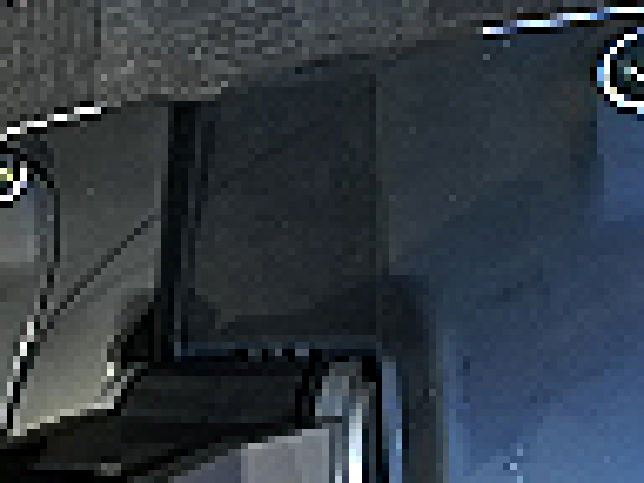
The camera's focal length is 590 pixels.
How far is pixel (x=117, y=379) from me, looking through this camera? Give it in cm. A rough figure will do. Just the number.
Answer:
40
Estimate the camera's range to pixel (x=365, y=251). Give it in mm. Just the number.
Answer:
463
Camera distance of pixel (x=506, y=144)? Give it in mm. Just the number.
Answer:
421
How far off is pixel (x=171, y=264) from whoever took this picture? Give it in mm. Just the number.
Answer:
491
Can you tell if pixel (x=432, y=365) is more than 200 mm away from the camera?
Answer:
Yes
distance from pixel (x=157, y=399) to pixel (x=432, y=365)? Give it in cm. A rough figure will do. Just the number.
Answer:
18
